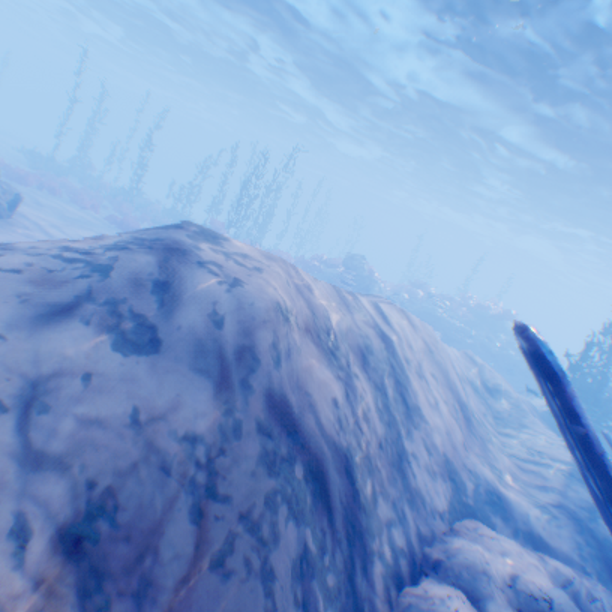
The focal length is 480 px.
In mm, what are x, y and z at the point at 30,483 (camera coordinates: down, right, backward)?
(1128, -1767, -3091)

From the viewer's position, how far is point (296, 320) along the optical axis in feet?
17.6

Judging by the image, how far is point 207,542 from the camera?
3644mm

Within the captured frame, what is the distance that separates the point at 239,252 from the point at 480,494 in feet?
18.1

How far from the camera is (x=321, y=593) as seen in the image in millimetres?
4387

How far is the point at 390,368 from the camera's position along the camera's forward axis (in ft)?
23.8

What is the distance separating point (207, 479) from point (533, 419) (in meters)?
11.6

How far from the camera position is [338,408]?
18.0ft

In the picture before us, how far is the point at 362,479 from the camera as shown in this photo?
556cm

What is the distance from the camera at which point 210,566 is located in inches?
142

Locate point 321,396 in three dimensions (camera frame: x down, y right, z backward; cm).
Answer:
(95, 16, -522)

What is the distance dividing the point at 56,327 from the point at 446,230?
78323 millimetres

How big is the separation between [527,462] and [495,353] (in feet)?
63.2

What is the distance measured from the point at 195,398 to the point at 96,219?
70.7ft

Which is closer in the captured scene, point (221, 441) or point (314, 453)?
point (221, 441)

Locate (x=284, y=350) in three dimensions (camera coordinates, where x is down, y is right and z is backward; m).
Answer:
(0.44, -0.23, -4.92)

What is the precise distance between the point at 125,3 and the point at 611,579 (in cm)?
3863

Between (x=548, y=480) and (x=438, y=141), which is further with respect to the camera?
(x=438, y=141)

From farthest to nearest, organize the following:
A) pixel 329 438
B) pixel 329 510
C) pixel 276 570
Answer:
pixel 329 438 > pixel 329 510 > pixel 276 570

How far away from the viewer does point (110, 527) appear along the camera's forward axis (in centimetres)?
327

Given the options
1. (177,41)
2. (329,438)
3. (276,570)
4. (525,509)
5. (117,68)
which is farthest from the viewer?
(117,68)

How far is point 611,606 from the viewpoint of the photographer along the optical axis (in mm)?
6823
